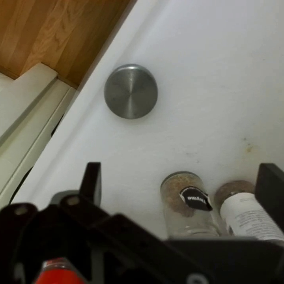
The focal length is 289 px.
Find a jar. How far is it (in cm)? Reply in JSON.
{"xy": [181, 217], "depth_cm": 21.2}
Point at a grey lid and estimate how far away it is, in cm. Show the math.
Location: (130, 91)
Opposite edges: (103, 91), (158, 91)
Span in pixels = 158 - 103 = 55 px
Real span ≈ 4.3 cm
Distance from the camera = focal length * real span / span in pixels = 289 * 4.3 / 55 = 22.6 cm
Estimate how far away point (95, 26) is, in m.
1.110
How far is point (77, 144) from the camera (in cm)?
27.3
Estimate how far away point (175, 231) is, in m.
0.204
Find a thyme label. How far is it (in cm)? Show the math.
Location: (197, 198)
Opposite edges: (181, 190), (213, 209)
Span in pixels = sqrt((213 - 181)^2 + (209 - 190)^2) = 37 px
Real span ≈ 2.9 cm
Distance from the camera = focal length * real span / span in pixels = 289 * 2.9 / 37 = 22.7 cm
